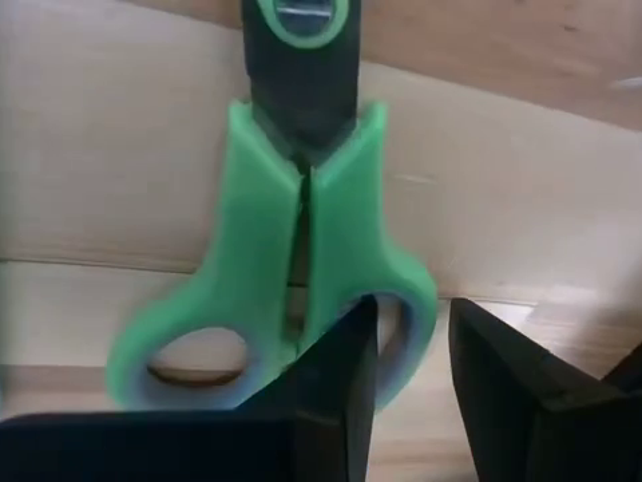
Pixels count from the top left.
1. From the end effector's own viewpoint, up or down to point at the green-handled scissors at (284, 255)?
up
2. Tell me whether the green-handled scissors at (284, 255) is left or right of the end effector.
left
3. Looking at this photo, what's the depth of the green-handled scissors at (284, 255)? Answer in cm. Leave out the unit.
8.6
